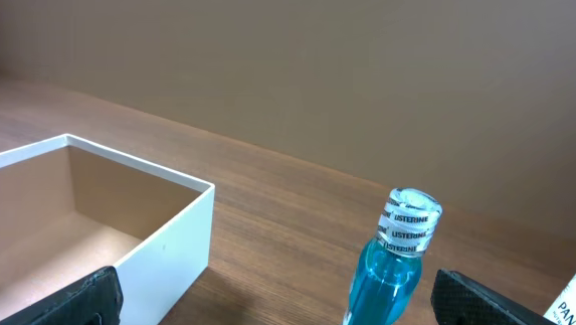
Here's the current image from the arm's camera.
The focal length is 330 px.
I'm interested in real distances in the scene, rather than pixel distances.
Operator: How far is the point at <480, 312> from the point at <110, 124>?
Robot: The vector from the point at <480, 312> to the point at <110, 124> has a length of 700mm.
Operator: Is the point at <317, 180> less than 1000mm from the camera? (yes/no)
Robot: yes
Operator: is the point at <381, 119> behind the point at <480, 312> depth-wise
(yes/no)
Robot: yes
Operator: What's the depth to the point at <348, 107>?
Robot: From the lens, the point at <348, 107> is about 584mm away.
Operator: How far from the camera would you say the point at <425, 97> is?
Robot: The z-distance from the camera to the point at <425, 97> is 536mm.
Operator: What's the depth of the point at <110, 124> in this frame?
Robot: From where the picture was taken, the point at <110, 124> is about 641mm away.
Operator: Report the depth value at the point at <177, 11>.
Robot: Seen from the camera, the point at <177, 11> lies at a depth of 620mm.
